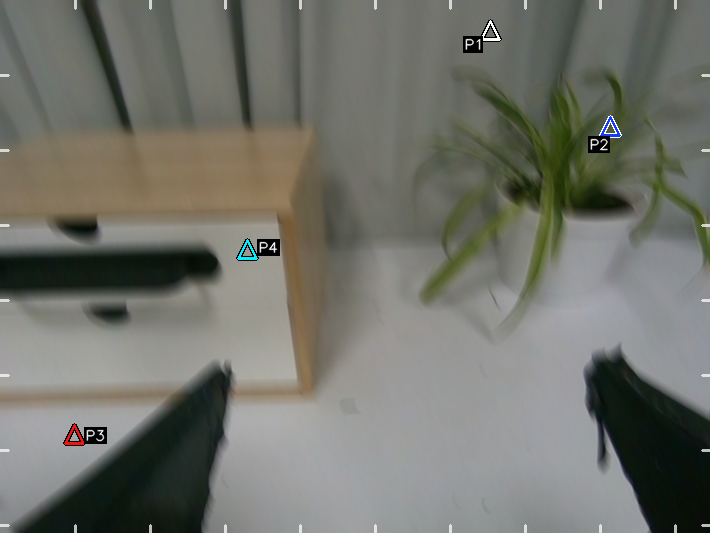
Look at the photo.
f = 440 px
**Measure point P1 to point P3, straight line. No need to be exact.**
25 inches

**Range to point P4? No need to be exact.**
14 inches

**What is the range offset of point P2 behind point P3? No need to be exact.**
6 inches

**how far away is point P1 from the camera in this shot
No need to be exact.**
21 inches

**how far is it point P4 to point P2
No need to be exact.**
19 inches

